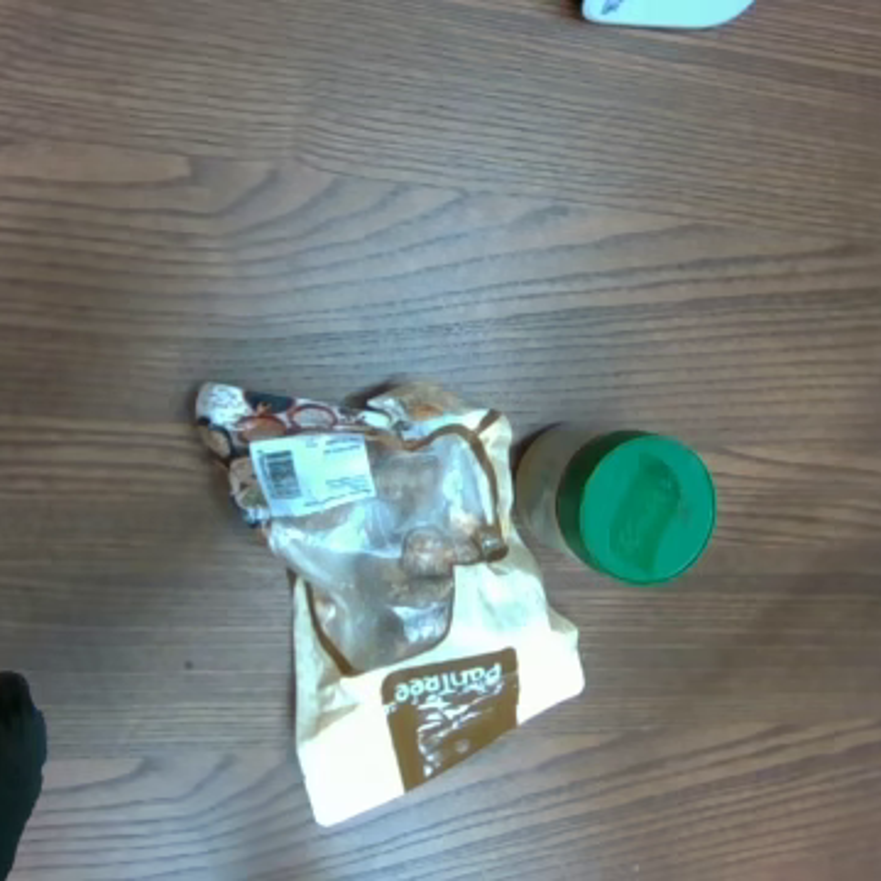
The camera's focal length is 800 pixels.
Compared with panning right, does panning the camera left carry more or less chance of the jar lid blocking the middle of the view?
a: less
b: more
a: less
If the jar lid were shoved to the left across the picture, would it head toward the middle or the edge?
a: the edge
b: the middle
b: the middle
